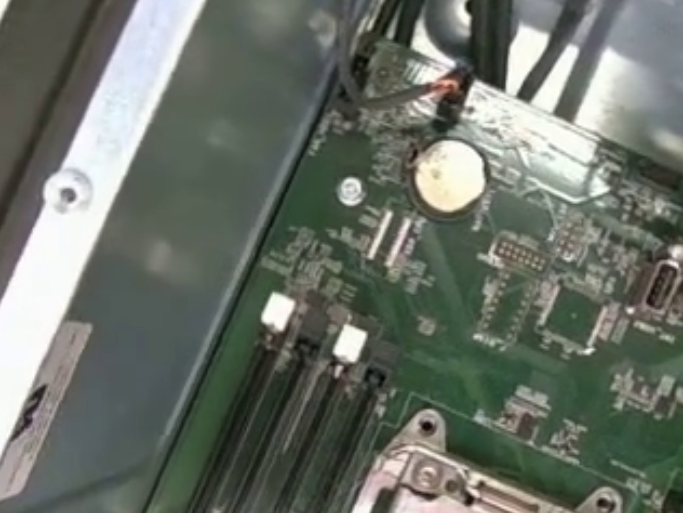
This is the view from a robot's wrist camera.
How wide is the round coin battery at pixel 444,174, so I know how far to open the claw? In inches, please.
about 0.8 inches

